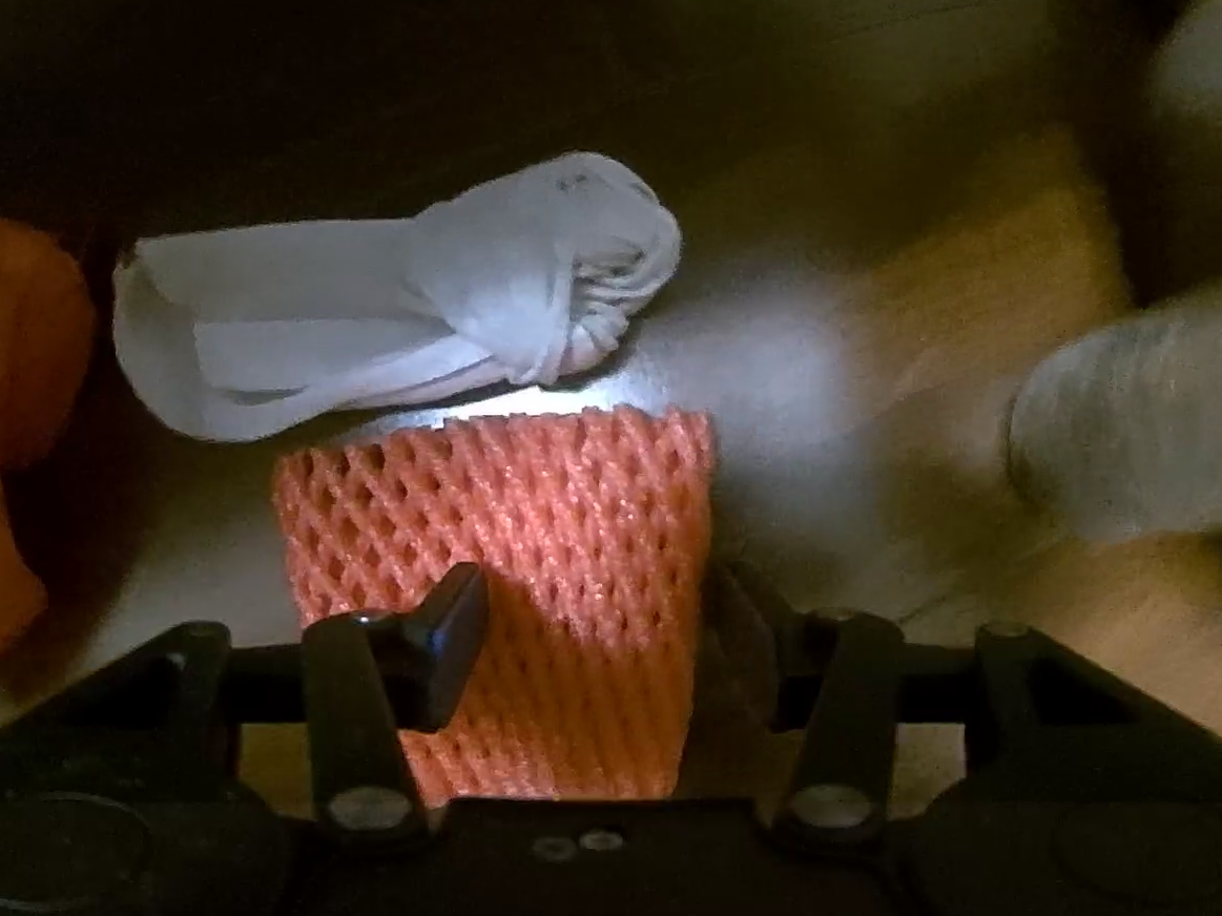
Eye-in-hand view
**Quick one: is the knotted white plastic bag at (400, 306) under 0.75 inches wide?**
No.

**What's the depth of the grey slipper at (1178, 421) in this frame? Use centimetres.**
11.6 centimetres.

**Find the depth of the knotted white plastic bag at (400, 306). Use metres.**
0.152 metres.

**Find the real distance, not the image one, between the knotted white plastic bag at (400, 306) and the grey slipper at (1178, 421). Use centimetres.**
15.2 centimetres.

